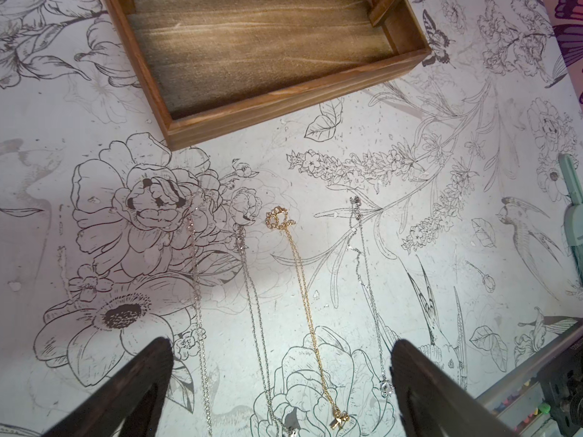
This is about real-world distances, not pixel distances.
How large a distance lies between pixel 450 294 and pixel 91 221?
0.355 m

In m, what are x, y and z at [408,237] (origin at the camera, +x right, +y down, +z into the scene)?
(0.130, 0.020, 0.279)

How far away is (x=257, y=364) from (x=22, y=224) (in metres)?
0.191

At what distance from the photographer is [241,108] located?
0.187 meters

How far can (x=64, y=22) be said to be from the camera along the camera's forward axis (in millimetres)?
184

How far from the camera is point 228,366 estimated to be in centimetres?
19.3

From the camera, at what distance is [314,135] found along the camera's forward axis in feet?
0.832

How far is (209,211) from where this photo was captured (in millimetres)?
204

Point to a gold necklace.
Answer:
(303, 291)

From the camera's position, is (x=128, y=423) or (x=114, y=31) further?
(x=114, y=31)

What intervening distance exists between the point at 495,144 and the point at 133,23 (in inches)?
18.29

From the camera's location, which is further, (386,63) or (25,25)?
(386,63)

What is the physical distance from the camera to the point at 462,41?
37.8 cm

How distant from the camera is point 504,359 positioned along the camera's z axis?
0.303 m

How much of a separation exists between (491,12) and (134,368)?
2.101 feet

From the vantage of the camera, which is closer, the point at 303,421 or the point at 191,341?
the point at 191,341

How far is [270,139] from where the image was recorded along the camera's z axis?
234mm

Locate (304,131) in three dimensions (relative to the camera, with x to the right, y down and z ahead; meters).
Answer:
(0.013, -0.084, 0.250)
